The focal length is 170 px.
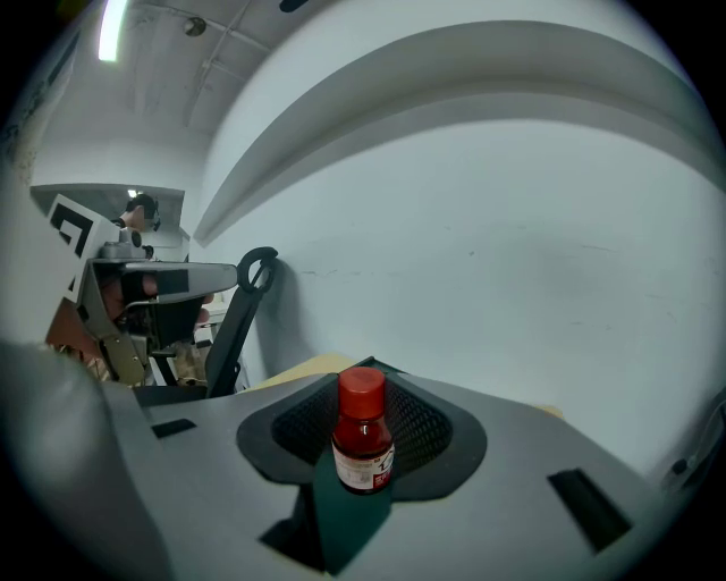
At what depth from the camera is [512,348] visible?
10.03 inches

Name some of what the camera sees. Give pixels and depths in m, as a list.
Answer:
- small red-capped bottle [363,437]: 0.095 m

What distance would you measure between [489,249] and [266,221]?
2.736ft

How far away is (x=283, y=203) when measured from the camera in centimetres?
61.2

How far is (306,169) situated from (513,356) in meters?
0.792

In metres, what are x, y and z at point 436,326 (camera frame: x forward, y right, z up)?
(0.338, 0.151, -0.078)

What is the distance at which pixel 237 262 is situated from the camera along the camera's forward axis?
3.034 feet

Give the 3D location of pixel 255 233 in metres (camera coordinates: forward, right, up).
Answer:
(0.756, -0.544, 0.280)

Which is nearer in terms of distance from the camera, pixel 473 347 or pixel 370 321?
pixel 473 347

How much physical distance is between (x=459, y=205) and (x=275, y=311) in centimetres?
74.7

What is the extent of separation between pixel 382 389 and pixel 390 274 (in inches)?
12.10

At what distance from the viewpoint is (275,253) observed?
0.554 meters

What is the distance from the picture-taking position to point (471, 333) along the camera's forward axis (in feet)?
0.980

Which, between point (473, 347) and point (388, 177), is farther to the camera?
point (388, 177)

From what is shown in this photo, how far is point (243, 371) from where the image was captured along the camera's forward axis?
109.6cm

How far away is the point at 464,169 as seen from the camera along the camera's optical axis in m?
0.276

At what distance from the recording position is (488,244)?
0.892 ft

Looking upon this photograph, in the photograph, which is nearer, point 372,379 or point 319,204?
point 372,379
